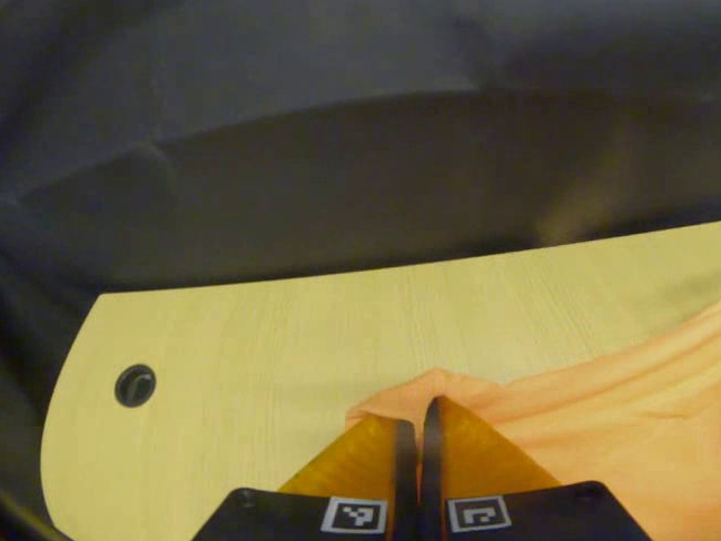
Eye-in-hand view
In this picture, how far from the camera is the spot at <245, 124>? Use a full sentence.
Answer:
In this image, the depth of the spot at <245, 124> is roughly 27 cm.
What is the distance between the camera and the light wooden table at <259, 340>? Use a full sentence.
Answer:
The light wooden table at <259, 340> appears at a camera distance of 32 cm.
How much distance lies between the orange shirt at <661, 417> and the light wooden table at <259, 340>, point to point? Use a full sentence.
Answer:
The segment joining the orange shirt at <661, 417> and the light wooden table at <259, 340> has a length of 34 cm.
